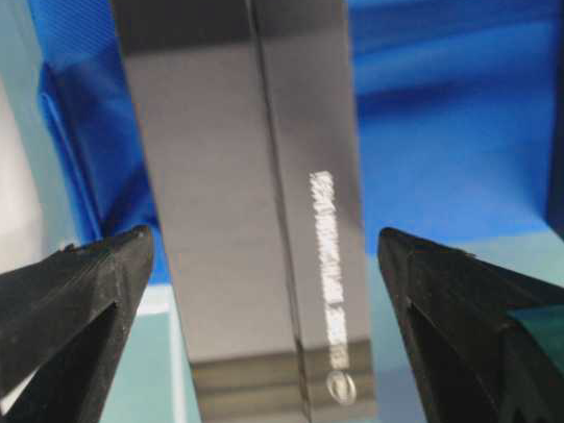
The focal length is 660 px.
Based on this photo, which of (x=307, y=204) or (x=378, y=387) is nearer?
(x=307, y=204)

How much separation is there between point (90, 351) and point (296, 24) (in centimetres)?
8.4

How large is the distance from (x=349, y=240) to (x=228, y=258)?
32 millimetres

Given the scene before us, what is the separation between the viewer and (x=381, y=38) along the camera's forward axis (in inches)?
9.51

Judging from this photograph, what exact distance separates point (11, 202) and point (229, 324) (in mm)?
68

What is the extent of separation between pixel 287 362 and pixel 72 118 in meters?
0.114

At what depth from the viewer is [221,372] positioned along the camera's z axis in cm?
18.7

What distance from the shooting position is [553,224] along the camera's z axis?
0.921ft

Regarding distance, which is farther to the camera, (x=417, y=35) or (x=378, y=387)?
(x=378, y=387)

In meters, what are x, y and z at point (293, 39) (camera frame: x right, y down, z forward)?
(0.003, -0.039, 0.149)

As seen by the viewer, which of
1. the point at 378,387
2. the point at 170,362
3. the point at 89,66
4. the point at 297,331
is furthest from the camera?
the point at 378,387

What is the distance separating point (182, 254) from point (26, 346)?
0.235 ft

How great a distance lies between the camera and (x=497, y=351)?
9.4 centimetres

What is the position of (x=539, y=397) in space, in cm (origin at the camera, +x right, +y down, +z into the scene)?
(3.4, 2.4, 8.8)

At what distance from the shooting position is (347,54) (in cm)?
15.3

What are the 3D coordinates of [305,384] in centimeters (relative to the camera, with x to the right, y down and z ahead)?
(0.7, 5.0, 19.2)

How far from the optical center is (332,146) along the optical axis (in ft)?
0.528

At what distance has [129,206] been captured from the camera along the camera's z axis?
254mm

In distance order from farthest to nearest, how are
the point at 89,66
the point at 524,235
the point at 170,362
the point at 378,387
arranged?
the point at 378,387 → the point at 170,362 → the point at 524,235 → the point at 89,66

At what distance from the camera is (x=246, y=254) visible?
6.73 inches

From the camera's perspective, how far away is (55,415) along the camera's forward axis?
0.409 ft

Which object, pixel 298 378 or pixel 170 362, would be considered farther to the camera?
pixel 170 362

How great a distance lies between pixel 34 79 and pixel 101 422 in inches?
7.83
